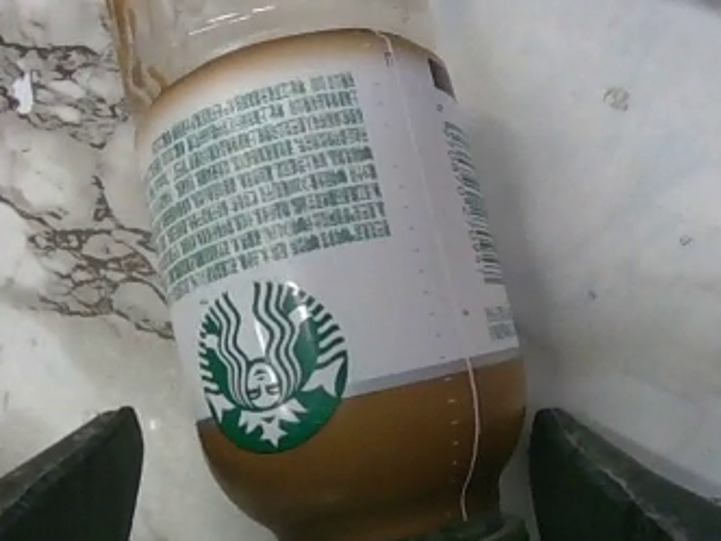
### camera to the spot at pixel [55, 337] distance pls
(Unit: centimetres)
About 18.7 cm.

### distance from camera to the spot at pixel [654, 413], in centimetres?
14.5 cm or so.

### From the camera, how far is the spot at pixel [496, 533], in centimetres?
I'd estimate 11.6 cm.

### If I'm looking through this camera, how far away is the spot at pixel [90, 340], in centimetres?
About 18.4 cm from the camera.

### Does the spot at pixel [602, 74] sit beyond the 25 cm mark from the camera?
No.

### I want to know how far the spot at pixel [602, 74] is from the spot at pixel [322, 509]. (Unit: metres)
Just about 0.093 m.

